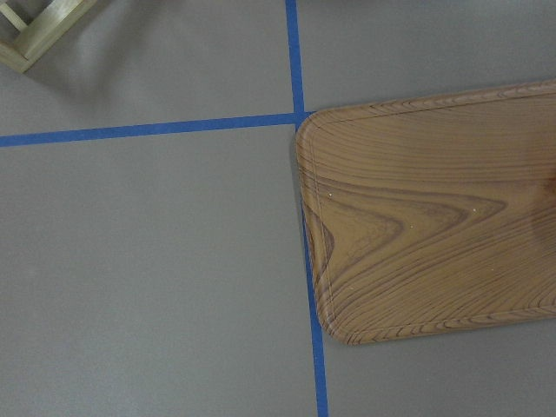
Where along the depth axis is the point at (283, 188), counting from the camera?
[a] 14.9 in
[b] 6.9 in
[a] 14.9 in
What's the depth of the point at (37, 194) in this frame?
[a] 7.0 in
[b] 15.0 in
[b] 15.0 in
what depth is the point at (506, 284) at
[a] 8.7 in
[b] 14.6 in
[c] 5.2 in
[b] 14.6 in
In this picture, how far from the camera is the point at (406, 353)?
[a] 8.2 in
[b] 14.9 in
[b] 14.9 in
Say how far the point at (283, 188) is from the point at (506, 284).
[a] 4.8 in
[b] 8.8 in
[b] 8.8 in
